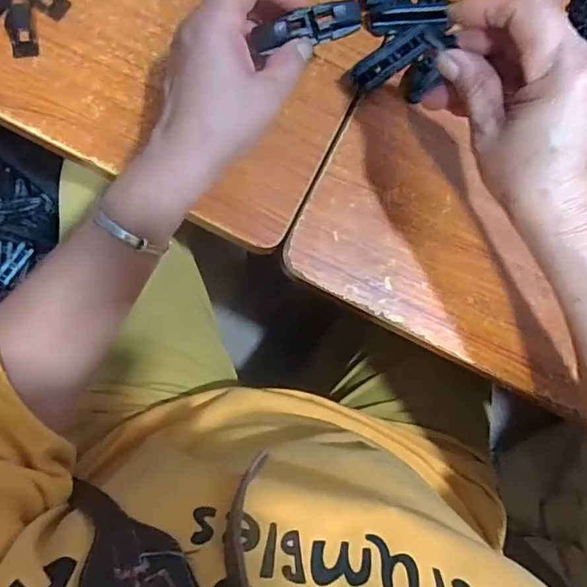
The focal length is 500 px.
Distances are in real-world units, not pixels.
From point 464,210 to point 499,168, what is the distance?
0.13m

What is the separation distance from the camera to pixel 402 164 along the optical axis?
0.39 m

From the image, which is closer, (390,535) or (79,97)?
(390,535)

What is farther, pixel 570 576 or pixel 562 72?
pixel 570 576

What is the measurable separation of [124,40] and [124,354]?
0.25 m

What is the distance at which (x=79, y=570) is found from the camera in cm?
21.9

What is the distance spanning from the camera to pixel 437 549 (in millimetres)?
257

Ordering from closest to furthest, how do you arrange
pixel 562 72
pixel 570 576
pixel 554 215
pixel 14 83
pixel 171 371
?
1. pixel 562 72
2. pixel 554 215
3. pixel 14 83
4. pixel 171 371
5. pixel 570 576

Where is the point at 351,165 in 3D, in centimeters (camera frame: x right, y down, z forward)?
(4.4, -9.9, 38.8)

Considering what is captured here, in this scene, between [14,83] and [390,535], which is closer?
[390,535]

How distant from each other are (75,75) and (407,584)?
39.3cm

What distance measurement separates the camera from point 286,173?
0.38 metres

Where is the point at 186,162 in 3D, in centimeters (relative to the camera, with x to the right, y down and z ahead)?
(-6.2, -7.6, 28.6)

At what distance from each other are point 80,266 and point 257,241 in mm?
138

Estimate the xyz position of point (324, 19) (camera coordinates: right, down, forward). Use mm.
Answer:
(20, -175, 318)

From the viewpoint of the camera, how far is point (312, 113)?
1.276 feet

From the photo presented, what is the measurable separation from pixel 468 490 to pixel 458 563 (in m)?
0.22

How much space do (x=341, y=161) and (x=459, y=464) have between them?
0.967 ft

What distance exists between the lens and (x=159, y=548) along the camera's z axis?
22.4 cm

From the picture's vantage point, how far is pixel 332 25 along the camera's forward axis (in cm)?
31.9

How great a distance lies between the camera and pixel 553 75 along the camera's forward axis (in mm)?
242

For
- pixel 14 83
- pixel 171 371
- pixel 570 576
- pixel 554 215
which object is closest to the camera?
pixel 554 215

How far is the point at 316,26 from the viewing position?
0.32 metres
